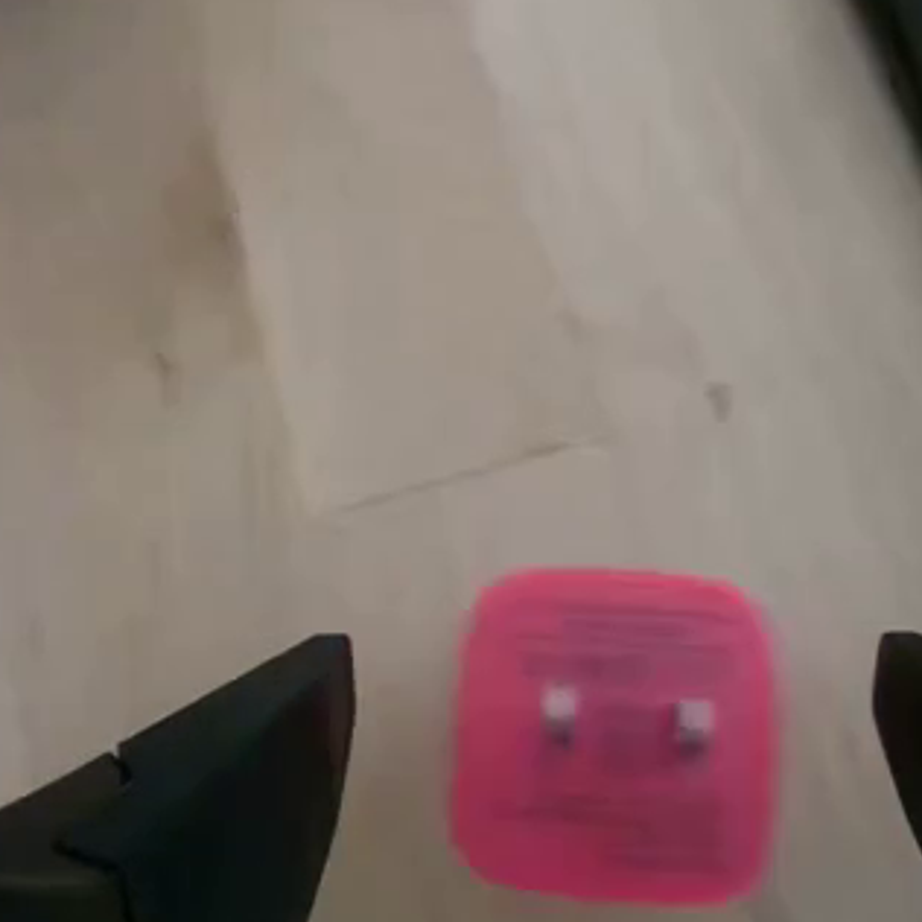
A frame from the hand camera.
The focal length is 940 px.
Is the pink cube seen at <617, 730> too wide to go between the gripper's fingers at their full opening of 0.078 m? Return a boolean.
Answer:
False
With the gripper camera fixed, should the pink cube seen at <617, 730> be shifted right or left to centre it horizontally?
Answer:
left
